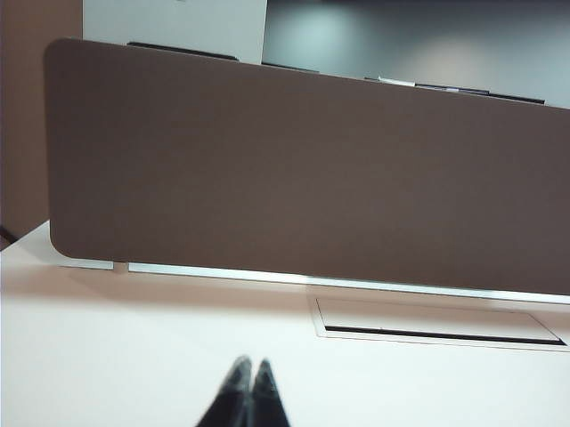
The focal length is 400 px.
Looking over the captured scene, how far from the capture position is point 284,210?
65.0cm

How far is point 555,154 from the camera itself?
64.5cm

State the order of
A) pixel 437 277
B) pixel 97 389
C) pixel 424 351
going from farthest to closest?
pixel 437 277 → pixel 424 351 → pixel 97 389

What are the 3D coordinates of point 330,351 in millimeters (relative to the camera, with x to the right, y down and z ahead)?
(50, 179, 528)

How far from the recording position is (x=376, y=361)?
1.703ft

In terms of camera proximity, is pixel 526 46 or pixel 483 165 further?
pixel 526 46

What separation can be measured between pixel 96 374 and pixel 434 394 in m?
0.379

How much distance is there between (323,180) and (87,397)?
1.369 feet

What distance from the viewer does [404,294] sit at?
2.340ft

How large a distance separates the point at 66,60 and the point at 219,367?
1.524 feet

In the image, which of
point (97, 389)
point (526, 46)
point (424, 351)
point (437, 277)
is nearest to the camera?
point (97, 389)

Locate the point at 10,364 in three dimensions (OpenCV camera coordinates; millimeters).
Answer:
(-303, 161, 434)

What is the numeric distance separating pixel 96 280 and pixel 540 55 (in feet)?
16.219

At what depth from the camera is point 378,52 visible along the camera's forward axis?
477.0 centimetres

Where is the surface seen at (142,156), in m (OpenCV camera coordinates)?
(-0.225, -0.088, 0.610)

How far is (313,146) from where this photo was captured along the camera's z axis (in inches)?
24.36

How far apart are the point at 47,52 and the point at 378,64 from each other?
4714 mm

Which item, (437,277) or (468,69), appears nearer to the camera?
(437,277)

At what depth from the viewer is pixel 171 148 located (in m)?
0.609

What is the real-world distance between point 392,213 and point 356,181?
84mm

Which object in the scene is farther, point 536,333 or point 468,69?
point 468,69

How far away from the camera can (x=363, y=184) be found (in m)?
0.643

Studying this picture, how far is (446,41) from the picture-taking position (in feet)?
14.816
